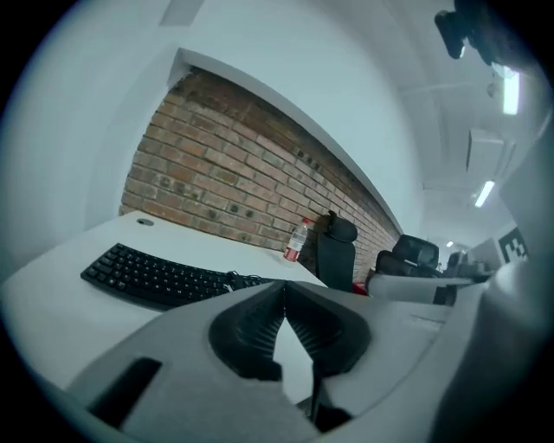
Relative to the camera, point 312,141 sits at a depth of 735 millimeters.
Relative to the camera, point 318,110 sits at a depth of 546 millimeters.
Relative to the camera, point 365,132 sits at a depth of 747 millimeters.
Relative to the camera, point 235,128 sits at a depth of 533 millimeters.
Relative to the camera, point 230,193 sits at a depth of 593 millimeters.
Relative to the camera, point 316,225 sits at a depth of 886 millimeters.
